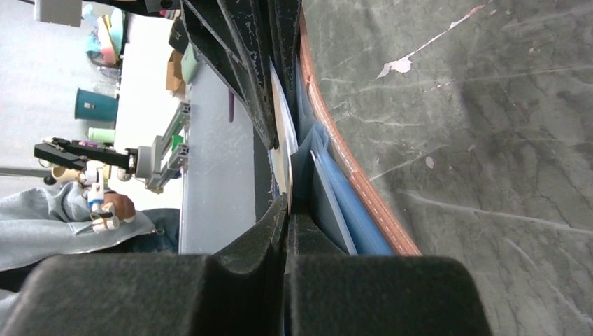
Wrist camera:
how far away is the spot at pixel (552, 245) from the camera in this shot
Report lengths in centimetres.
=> Approximately 14.4 cm
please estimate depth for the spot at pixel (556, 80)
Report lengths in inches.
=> Approximately 5.9 in
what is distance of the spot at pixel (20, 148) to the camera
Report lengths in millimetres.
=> Approximately 2177 mm
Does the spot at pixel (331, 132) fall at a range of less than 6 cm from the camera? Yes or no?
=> No
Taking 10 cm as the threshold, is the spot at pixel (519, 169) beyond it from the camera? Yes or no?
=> Yes
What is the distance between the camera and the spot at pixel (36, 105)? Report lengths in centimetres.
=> Approximately 228.1 cm
